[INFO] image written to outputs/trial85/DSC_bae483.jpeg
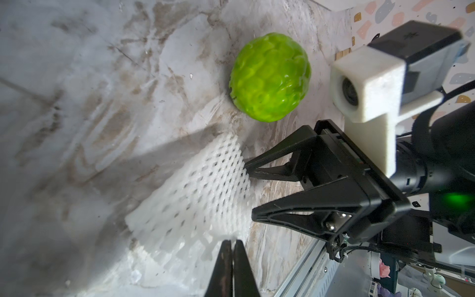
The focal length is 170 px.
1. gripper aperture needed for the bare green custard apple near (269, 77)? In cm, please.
6.8 cm.
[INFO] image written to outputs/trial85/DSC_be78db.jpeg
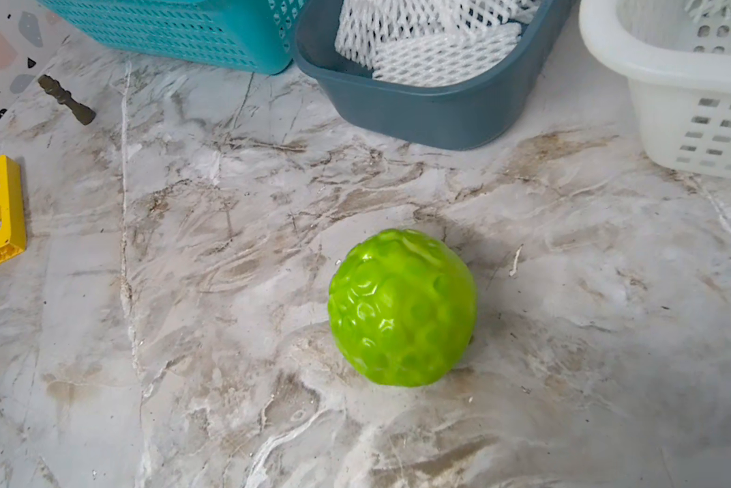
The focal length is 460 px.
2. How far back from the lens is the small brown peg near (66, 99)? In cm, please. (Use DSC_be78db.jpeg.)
45.4 cm.
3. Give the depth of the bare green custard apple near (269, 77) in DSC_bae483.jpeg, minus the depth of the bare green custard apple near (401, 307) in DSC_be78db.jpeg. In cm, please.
-6.8 cm.
